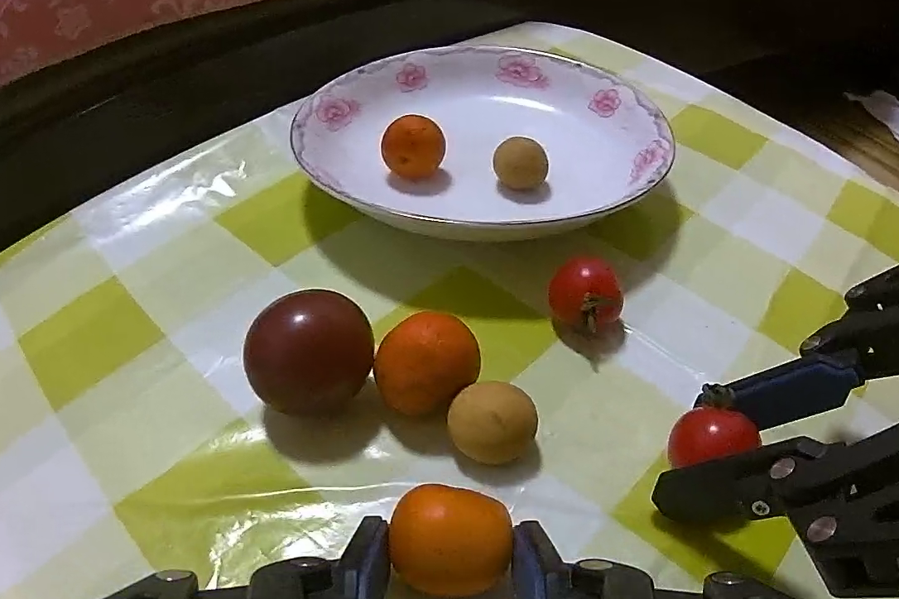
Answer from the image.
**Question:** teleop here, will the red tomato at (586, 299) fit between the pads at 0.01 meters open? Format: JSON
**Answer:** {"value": false}

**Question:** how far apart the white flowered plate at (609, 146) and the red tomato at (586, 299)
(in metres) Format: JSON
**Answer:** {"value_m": 0.126}

